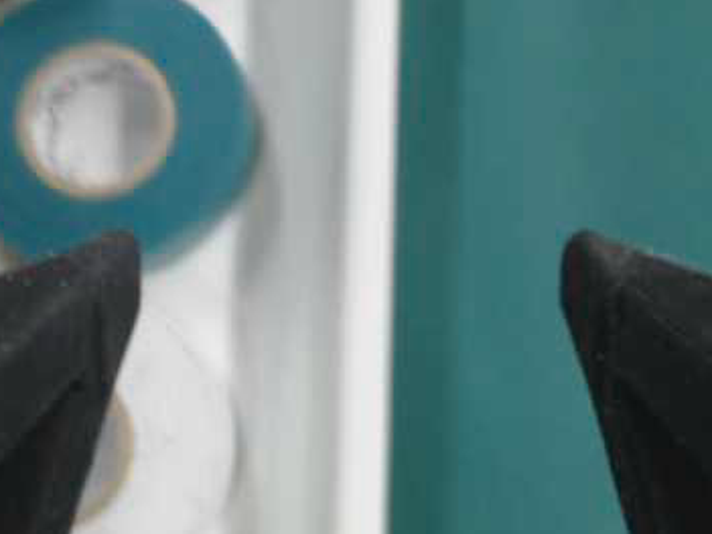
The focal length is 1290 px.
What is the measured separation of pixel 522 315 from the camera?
0.999 feet

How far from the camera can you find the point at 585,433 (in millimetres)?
299

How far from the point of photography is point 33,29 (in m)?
0.303

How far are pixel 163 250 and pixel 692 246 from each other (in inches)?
4.84

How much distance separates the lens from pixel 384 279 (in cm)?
27.1

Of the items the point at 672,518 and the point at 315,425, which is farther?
the point at 315,425

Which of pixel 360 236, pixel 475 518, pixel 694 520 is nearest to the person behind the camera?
pixel 694 520

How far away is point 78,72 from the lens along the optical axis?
0.306m

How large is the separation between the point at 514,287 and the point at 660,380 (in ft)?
0.585

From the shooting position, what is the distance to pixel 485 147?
31.1 centimetres

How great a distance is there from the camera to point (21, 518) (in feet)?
0.436

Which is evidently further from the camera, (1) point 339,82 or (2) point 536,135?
(2) point 536,135

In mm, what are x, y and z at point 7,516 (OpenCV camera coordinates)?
(-36, 26, 133)

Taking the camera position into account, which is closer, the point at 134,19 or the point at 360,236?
the point at 360,236

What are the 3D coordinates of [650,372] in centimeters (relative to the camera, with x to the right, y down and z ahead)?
(3.0, 1.1, 13.2)

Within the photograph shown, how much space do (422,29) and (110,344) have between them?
184mm

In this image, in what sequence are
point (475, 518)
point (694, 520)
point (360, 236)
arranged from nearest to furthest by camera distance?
point (694, 520) < point (360, 236) < point (475, 518)

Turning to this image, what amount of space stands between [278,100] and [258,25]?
0.067 ft

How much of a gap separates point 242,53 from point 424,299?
76 millimetres

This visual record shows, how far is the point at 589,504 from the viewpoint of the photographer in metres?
0.296

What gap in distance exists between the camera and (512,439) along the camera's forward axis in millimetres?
300

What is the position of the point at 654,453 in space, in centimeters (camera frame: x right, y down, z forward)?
(3.2, 2.0, 13.9)

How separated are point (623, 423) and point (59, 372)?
6.1 centimetres
